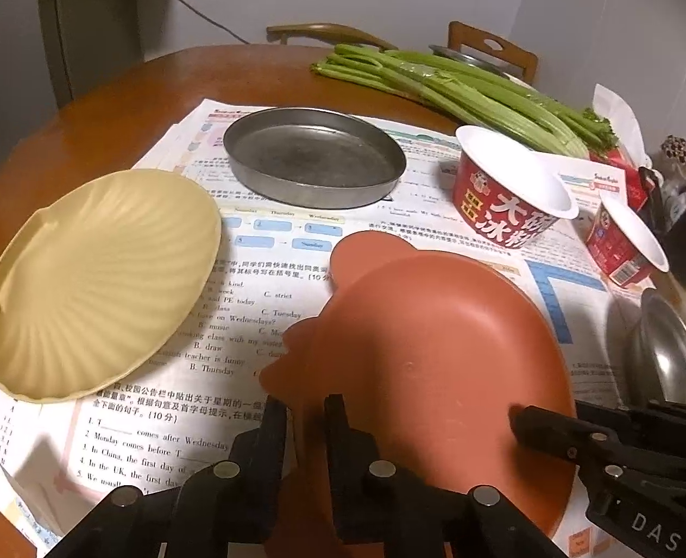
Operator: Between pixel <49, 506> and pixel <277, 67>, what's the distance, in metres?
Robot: I get 0.567 metres.
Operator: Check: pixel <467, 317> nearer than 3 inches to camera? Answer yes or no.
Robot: no
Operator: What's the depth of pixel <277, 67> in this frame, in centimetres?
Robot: The depth is 44.3 centimetres.
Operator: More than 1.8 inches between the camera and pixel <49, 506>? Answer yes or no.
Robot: yes
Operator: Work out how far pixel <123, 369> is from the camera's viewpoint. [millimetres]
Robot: Around 116 millimetres.
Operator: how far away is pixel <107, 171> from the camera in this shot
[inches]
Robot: 8.6 inches or so.
